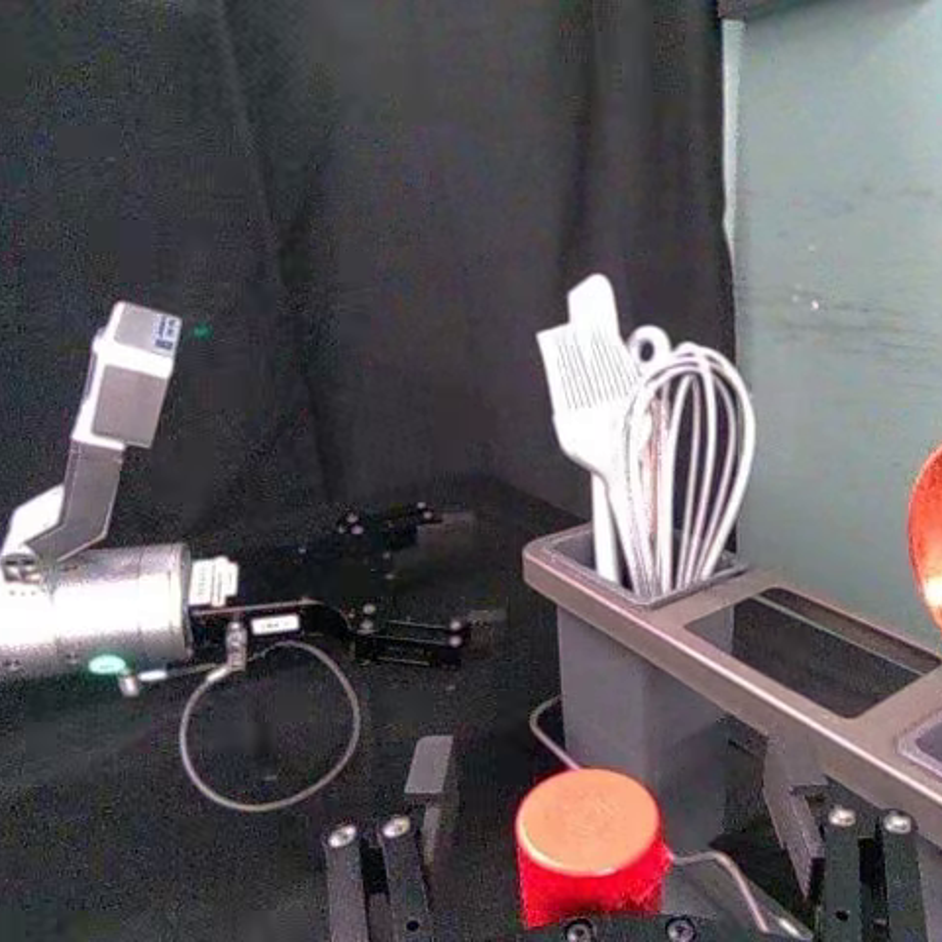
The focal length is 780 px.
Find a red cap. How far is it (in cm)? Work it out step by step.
Pixel: (589, 842)
Endpoints: (516, 854), (664, 833)
Apparent size = sqrt((664 - 516)^2 + (854 - 833)^2) = 149 px
Actual size: about 2.9 cm
Depth = focal length * actual size / apparent size = 780 * 2.9 / 149 = 15.2 cm
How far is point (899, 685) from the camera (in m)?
0.219
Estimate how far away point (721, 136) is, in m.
0.848
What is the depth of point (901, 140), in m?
0.708
